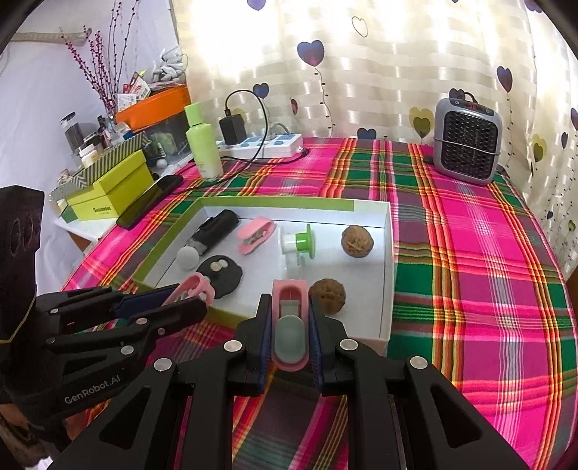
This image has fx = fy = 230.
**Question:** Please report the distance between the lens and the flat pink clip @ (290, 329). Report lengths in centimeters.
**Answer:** roughly 10.0 cm

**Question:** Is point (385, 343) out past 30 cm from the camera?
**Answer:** no

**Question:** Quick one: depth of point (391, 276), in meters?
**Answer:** roughly 0.162 m

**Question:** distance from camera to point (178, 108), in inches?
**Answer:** roughly 19.9 in

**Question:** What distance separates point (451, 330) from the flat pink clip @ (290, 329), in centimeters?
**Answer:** roughly 14.0 cm

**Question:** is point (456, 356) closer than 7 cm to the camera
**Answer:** no

